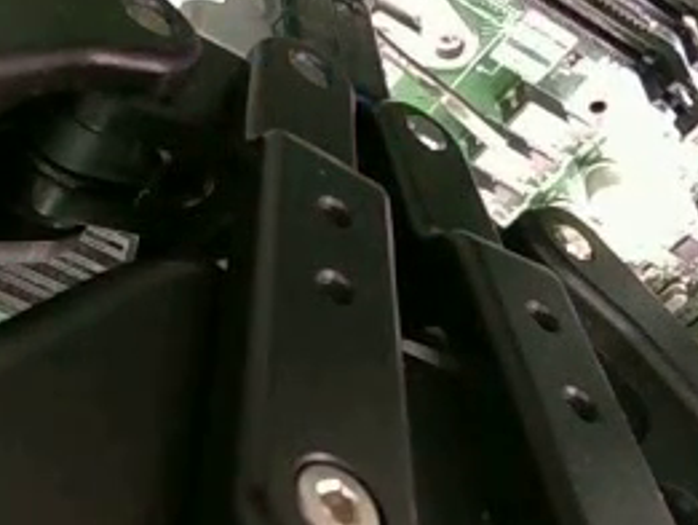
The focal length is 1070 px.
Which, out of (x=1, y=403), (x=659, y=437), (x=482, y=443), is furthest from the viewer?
(x=659, y=437)

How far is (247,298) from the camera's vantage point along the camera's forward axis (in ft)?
0.276

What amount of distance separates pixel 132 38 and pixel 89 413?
0.049 m

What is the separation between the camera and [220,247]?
0.331ft

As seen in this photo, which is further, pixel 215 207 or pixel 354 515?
pixel 215 207

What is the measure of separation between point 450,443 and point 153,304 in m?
0.029

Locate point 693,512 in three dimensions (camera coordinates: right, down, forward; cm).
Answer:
(3.4, 2.5, 11.3)

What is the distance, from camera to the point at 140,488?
0.072m

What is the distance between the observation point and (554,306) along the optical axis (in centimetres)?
10.8

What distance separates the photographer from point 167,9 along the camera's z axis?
0.389 ft

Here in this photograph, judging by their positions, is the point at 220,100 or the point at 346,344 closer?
the point at 346,344

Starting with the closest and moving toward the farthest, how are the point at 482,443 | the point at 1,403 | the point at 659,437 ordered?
the point at 1,403 → the point at 482,443 → the point at 659,437

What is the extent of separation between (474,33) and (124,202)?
102mm

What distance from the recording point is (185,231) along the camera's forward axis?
11.3cm

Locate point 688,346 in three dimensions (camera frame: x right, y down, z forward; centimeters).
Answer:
(3.8, 0.9, 12.6)

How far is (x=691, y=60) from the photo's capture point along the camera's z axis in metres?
0.189

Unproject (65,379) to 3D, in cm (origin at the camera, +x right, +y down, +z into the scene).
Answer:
(-2.0, 0.8, 7.5)

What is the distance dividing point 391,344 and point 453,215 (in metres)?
0.036

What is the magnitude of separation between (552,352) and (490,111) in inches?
4.57

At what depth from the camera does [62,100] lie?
0.350 ft

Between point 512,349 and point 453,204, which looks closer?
point 512,349

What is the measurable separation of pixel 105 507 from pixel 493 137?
0.153m

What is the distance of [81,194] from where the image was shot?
0.370ft
